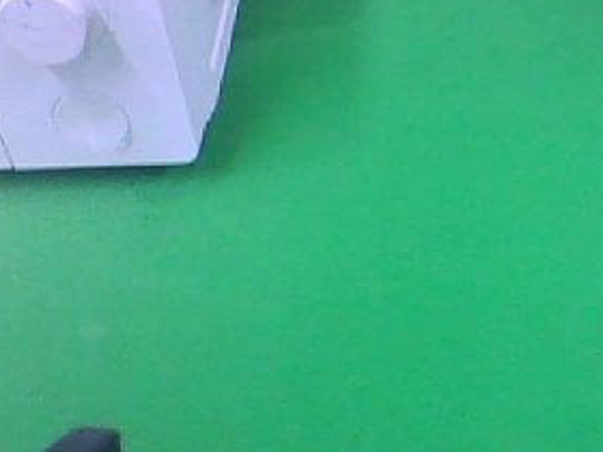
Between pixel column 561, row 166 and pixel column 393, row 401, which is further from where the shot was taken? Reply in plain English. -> The more distant is pixel column 561, row 166.
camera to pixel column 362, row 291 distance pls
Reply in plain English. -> That's 48 cm.
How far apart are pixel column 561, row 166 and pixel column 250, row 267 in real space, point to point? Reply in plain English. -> roughly 16 cm
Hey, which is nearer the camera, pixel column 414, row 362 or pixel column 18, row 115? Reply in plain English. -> Going with pixel column 414, row 362.
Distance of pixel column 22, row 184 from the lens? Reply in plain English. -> About 55 cm from the camera.
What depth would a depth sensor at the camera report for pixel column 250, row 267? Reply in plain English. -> I'd estimate 50 cm.
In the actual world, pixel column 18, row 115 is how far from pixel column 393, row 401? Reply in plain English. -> I'd say 22 cm.
